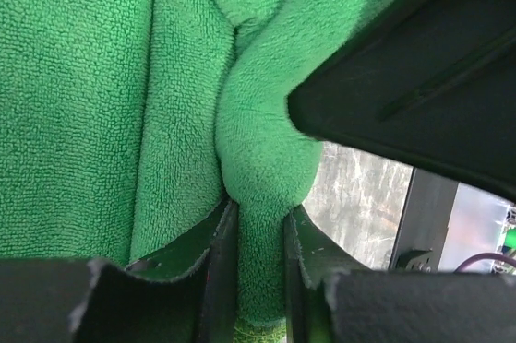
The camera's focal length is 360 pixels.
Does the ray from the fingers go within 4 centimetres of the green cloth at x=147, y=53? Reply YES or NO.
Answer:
NO.
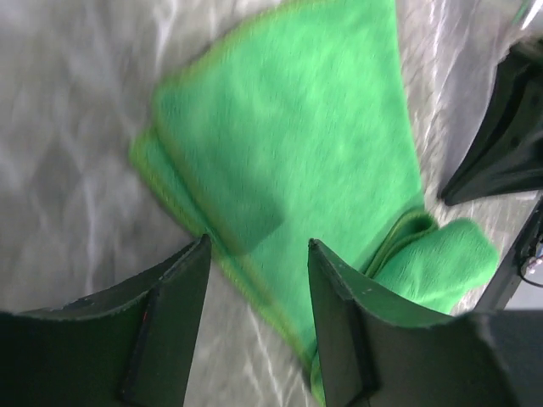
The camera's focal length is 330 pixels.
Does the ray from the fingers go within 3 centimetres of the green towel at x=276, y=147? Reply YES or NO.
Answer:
YES.
